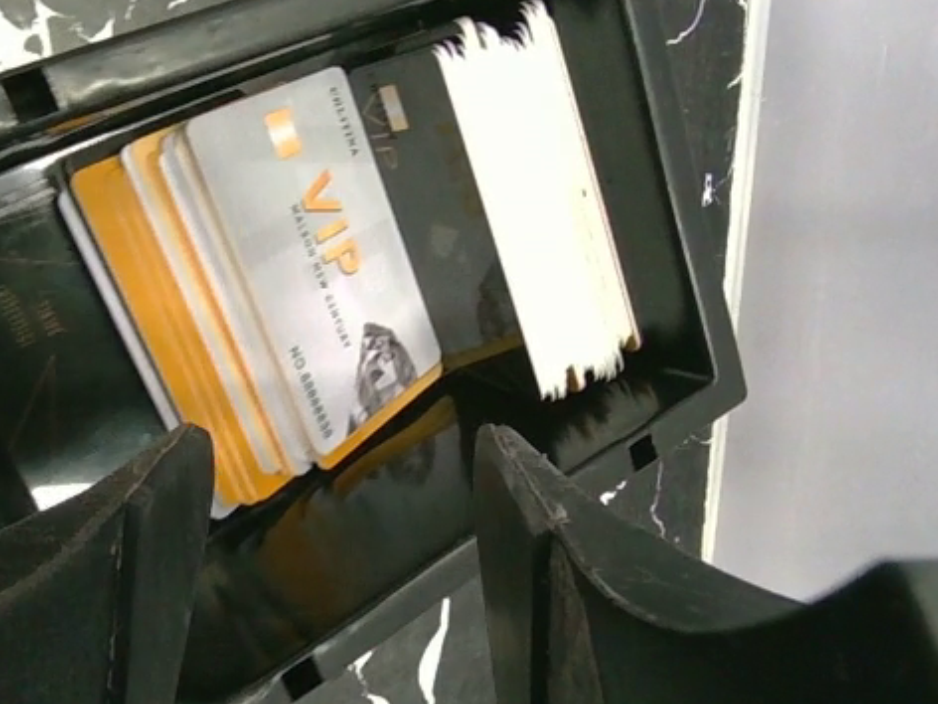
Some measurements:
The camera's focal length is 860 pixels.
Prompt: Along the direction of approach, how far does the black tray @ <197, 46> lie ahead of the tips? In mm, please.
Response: 43

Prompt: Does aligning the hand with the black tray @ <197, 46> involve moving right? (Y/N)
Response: N.

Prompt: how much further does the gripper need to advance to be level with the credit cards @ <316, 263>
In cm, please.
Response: 6.9

